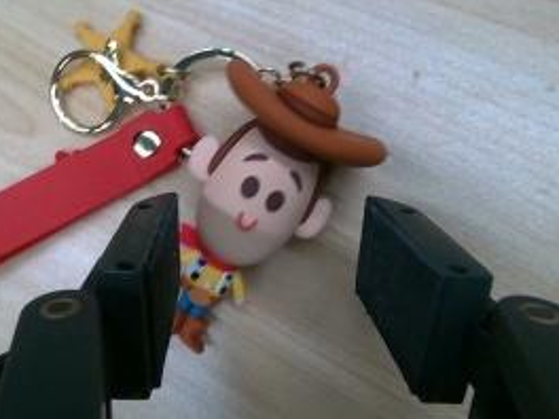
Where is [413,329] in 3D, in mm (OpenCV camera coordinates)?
(23, 20, 80)

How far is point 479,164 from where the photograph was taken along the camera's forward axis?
124mm

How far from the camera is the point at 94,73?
127mm

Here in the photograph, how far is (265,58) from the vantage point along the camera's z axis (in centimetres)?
12.8

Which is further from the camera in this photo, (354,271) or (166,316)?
(354,271)

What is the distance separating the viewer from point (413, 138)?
0.410ft

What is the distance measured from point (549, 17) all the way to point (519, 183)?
0.043 m

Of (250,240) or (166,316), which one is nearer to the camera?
(166,316)

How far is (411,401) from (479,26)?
9.9 cm

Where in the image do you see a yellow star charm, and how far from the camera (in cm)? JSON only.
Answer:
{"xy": [121, 39], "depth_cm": 12.6}

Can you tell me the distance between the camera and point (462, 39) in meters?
0.127

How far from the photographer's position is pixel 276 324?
0.123 m

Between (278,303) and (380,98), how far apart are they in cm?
6.1

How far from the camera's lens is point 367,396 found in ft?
0.395

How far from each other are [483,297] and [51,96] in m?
0.121

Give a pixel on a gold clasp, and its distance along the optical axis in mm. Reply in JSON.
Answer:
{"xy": [100, 83], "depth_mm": 126}

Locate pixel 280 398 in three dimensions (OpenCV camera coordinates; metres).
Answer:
(0.000, 0.050, 0.121)

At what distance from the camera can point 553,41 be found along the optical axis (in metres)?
0.125
